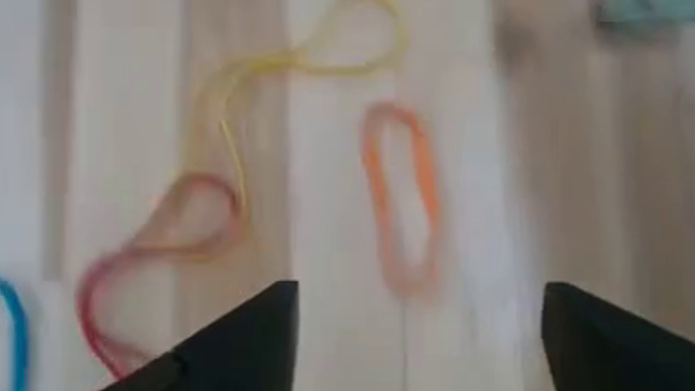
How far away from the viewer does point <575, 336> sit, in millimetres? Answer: It's roughly 89 mm from the lens.
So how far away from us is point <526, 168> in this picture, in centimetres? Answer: Estimated at 23.6 cm.
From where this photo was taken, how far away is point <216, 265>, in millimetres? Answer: Close to 232 mm.
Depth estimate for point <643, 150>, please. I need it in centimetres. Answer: Maybe 23.6 cm.
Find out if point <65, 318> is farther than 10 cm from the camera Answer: Yes
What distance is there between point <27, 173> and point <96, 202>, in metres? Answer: ~0.032 m
